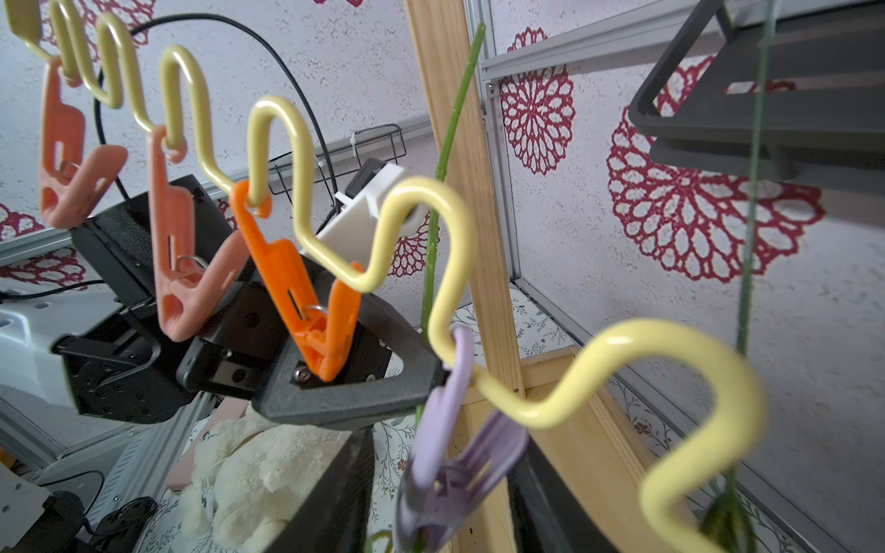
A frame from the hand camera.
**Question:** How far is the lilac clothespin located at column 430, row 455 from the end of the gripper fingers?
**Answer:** Roughly 0.017 m

